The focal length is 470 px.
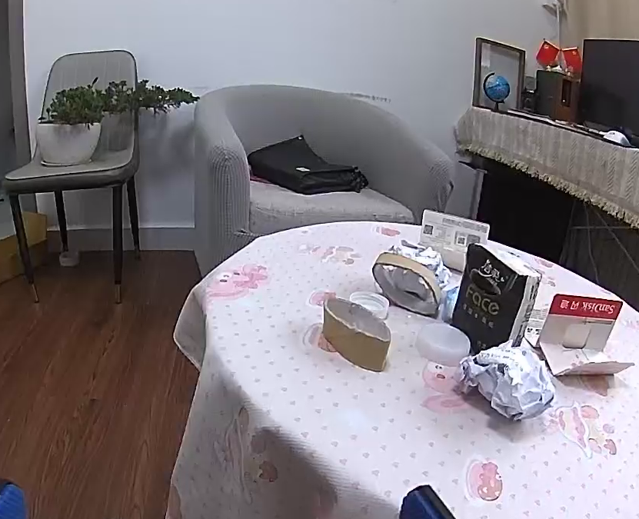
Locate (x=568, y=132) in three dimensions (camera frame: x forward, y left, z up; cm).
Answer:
(123.7, -75.4, 40.2)

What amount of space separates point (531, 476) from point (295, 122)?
1.579 m

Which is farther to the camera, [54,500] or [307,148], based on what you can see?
[307,148]

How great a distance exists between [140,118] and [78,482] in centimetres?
137.0

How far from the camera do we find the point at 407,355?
1.036ft

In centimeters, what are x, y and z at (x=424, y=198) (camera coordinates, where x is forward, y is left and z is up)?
(134.5, -30.5, 18.1)

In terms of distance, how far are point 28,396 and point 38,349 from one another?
213mm

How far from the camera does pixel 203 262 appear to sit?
1336 mm

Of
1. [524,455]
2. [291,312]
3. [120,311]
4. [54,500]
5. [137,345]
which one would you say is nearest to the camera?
[524,455]

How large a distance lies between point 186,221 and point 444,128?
1.134 m

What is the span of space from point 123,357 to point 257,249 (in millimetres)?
837

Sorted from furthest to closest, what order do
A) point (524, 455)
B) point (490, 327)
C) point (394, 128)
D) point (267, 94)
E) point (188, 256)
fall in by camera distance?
point (188, 256)
point (267, 94)
point (394, 128)
point (490, 327)
point (524, 455)

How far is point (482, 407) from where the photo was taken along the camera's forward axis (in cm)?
27.0

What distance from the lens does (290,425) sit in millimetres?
233

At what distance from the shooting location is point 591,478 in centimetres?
21.9

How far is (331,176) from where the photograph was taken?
1.451 m

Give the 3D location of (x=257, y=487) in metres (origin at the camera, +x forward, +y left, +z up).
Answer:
(0.244, 0.032, -0.129)

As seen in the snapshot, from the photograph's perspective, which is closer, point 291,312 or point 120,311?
point 291,312

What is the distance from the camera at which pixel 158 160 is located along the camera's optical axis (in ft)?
5.718

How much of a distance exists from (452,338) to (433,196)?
3.484 feet

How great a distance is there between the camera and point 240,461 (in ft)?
0.828

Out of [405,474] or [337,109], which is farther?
[337,109]

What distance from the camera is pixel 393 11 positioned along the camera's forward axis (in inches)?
66.22
